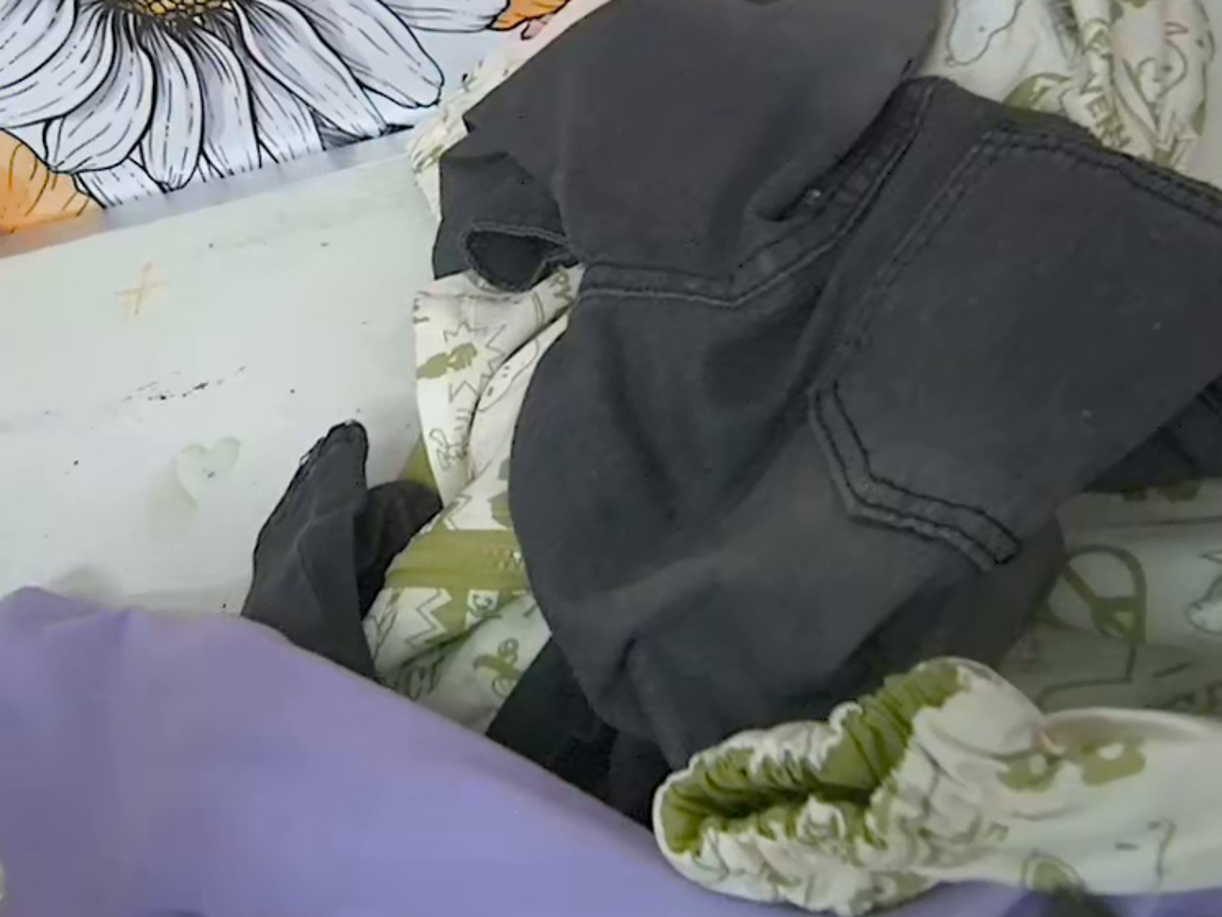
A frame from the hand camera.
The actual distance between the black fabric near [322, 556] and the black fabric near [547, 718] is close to 94 millimeters.
